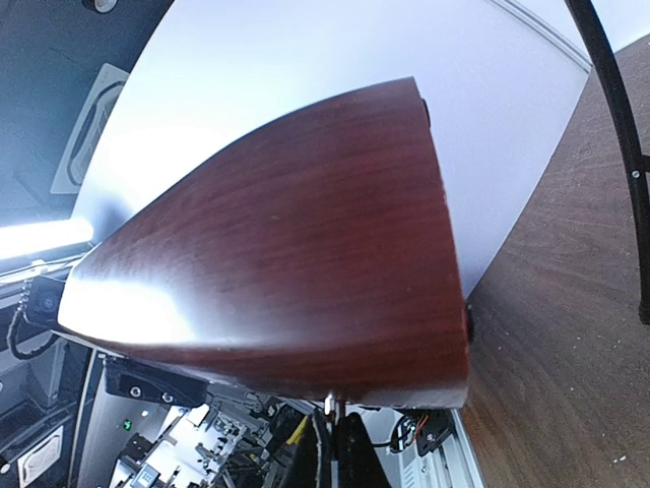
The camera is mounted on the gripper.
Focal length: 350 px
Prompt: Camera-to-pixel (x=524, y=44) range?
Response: 59.2cm from the camera.

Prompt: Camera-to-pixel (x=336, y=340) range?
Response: 6.6cm from the camera.

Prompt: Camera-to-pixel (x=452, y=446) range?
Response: 37.3cm from the camera.

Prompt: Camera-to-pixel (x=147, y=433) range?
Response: 331.6cm from the camera.

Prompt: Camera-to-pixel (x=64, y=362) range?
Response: 268.9cm from the camera.

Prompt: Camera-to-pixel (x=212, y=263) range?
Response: 9.1cm from the camera.

